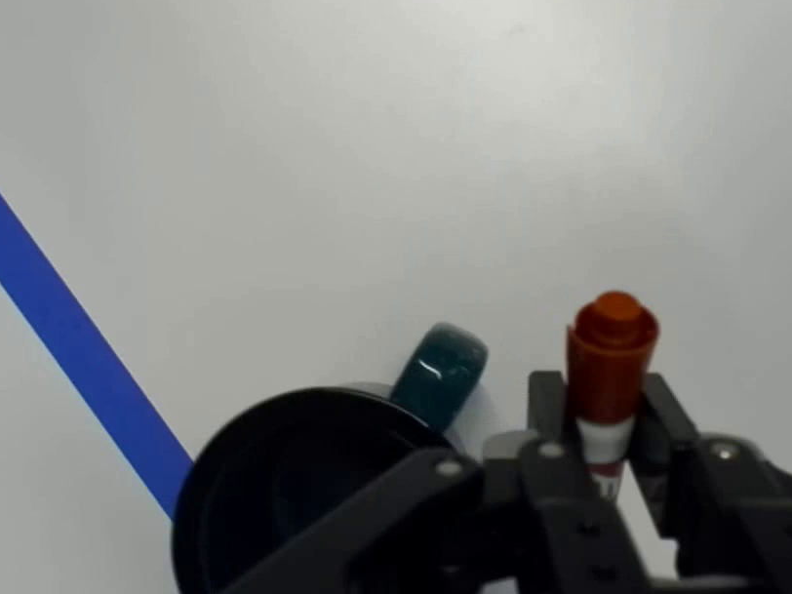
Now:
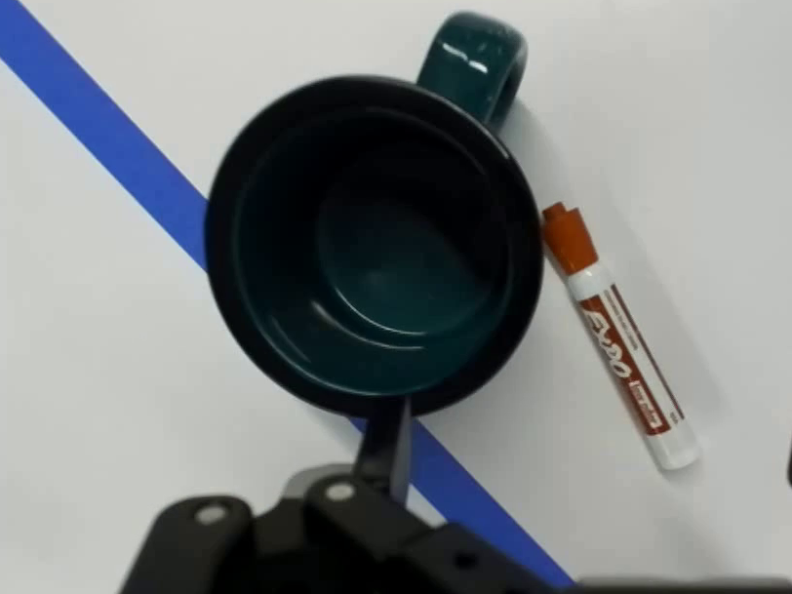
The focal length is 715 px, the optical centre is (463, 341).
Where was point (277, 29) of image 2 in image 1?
[262, 289]
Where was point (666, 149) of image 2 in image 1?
hidden
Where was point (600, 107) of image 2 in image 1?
hidden
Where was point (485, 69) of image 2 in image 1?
[449, 392]
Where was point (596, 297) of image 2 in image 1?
hidden
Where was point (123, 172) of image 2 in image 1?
[90, 393]
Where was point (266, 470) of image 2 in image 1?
out of view
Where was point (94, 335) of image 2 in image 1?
[24, 544]
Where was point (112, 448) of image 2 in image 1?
out of view
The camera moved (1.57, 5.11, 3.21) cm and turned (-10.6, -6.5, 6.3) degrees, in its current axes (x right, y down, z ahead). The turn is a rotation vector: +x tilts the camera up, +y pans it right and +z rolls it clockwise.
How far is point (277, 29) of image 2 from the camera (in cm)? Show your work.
Match in image 1: (262, 289)
Lens distortion: small
Without the rotation = (262, 289) rotated by (10.6, 6.5, -6.3) degrees = (331, 174)
Shift in y = 174 - 29 = 145 px
Pixels from centre = 174 - 341 = -167 px
Depth = (focal length * move down - pixels from centre * move ahead) / shift = (715 * 5.11 - (-167) * 3.21) / 145 = (3653.65 - (-536.07)) / 145 = 4189.72 / 145 = 28.9 cm
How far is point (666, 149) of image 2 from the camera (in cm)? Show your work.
Match in image 1: hidden, so can't triangulate
Depth by eye ~ 28.2 cm
